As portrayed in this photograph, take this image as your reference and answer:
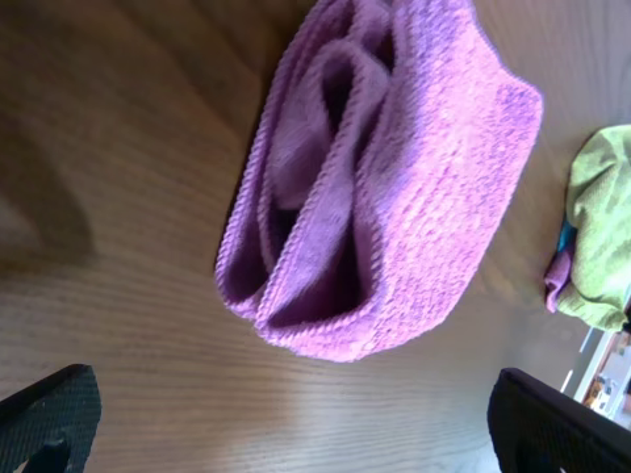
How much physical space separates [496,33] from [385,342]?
0.175 meters

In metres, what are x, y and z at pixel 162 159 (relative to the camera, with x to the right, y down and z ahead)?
(-0.044, -0.022, 0.121)

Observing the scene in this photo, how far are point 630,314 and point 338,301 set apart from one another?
4.482 feet

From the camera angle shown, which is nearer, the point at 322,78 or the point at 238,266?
the point at 322,78

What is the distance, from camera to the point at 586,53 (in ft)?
1.111

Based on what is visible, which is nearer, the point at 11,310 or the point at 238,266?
the point at 11,310

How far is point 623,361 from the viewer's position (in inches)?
46.96

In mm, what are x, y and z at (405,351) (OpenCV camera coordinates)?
(60, 77, 291)

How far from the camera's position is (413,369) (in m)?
0.312

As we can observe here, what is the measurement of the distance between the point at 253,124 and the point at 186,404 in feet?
0.353

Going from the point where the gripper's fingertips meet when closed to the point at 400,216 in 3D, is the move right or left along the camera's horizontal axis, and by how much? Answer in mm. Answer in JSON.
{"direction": "right", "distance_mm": 36}

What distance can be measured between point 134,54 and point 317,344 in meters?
0.097

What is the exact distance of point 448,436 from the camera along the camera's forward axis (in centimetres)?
44.3

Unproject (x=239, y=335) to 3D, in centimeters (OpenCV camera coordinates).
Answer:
(-3.0, 4.0, 16.9)

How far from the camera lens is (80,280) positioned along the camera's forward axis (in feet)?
0.378

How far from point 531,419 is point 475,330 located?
0.318m

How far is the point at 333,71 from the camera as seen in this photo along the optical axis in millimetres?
111

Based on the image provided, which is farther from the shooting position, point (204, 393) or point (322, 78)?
point (204, 393)

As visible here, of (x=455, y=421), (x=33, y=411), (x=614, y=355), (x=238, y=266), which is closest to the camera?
(x=33, y=411)

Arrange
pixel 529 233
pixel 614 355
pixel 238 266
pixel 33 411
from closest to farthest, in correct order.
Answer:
pixel 33 411, pixel 238 266, pixel 529 233, pixel 614 355

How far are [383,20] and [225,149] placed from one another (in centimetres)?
6.0

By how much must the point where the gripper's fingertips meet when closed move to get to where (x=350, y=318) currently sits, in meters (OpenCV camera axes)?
(0.017, -0.010, 0.029)

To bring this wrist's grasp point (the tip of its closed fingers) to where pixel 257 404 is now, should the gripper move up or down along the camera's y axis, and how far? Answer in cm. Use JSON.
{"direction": "down", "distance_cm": 4.3}

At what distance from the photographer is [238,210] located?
14.2 centimetres

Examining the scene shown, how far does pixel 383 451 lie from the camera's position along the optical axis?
327mm

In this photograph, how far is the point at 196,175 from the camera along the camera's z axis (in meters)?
0.131

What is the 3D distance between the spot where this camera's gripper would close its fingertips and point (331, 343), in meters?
0.039
